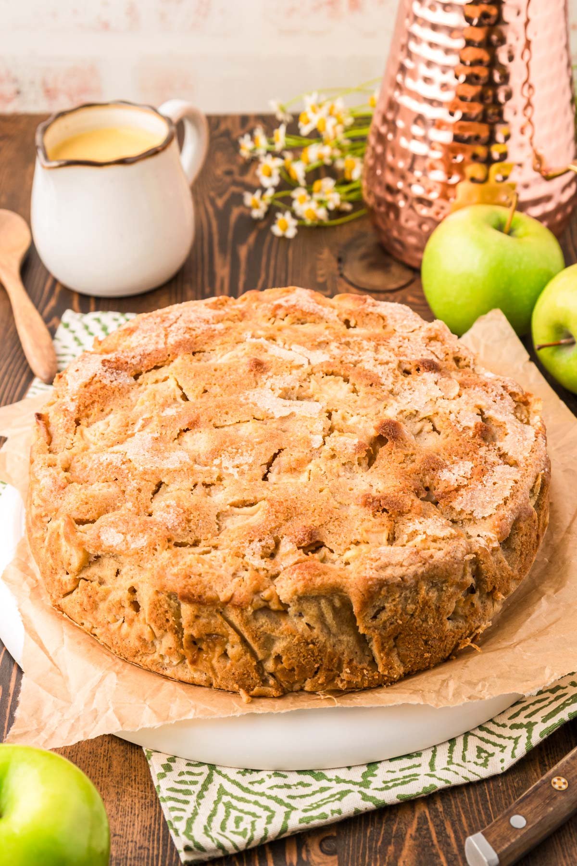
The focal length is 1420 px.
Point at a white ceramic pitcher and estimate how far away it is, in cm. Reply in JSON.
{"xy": [118, 200], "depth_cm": 76.7}
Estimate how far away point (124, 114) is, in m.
0.801
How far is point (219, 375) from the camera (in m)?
0.656
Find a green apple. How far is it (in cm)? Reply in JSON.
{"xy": [487, 267], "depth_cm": 74.7}
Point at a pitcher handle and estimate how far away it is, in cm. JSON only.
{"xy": [190, 134], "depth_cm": 83.6}
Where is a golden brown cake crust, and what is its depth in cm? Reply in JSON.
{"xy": [287, 491], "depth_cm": 60.2}
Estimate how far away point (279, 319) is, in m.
0.691
